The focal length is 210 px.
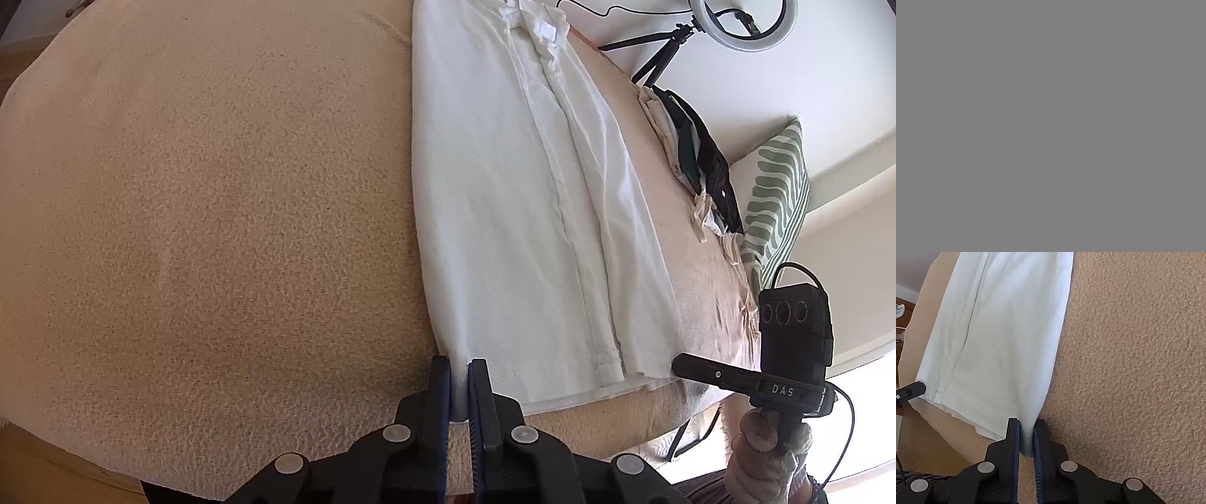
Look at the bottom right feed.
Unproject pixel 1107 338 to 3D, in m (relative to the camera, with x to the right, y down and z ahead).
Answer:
(0.030, -0.020, 0.108)

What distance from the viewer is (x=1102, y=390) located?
104 millimetres

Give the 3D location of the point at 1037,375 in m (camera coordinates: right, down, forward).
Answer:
(-0.008, -0.001, 0.126)

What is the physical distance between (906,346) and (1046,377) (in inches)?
16.99

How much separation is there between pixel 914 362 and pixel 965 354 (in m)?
0.218

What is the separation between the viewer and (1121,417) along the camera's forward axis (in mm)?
95

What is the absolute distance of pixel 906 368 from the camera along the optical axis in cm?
35.4

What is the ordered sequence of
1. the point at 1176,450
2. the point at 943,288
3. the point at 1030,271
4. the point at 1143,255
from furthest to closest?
1. the point at 943,288
2. the point at 1030,271
3. the point at 1143,255
4. the point at 1176,450

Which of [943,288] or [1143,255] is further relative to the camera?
[943,288]

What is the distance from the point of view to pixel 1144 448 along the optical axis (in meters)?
0.085

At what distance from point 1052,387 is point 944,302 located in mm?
238

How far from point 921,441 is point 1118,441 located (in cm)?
150.8

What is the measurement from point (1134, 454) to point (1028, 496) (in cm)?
7.0

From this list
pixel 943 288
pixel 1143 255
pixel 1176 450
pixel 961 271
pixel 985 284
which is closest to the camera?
pixel 1176 450

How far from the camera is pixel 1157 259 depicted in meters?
0.095

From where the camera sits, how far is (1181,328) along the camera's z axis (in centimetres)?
8.5

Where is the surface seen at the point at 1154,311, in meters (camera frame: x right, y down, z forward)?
(0.053, -0.032, 0.094)

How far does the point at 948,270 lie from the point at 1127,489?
0.424 metres

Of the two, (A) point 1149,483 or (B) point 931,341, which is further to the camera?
(B) point 931,341

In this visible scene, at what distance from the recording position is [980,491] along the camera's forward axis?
0.212 feet

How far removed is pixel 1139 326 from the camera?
9.8 centimetres

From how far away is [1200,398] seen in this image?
0.074 meters

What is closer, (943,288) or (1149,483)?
(1149,483)
